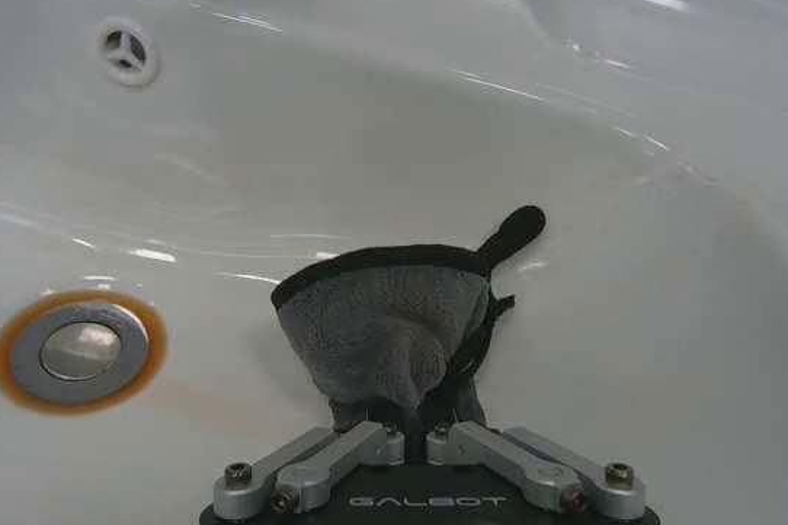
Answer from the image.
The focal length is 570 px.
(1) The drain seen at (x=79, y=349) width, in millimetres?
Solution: ~59 mm
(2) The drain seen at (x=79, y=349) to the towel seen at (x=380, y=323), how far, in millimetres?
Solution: ~148 mm
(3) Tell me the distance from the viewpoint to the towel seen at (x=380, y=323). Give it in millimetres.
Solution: ~207 mm
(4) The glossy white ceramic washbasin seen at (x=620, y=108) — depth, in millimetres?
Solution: ~248 mm
